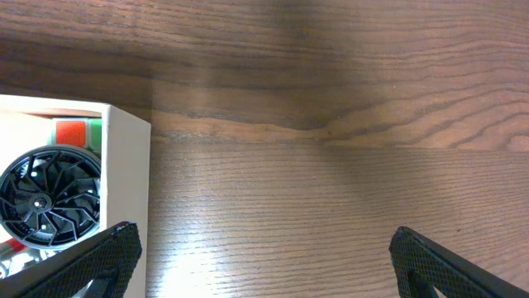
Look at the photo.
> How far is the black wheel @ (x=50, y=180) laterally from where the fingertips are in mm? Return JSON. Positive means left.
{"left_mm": 103}
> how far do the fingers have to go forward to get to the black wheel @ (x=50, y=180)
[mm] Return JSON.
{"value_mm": 39}
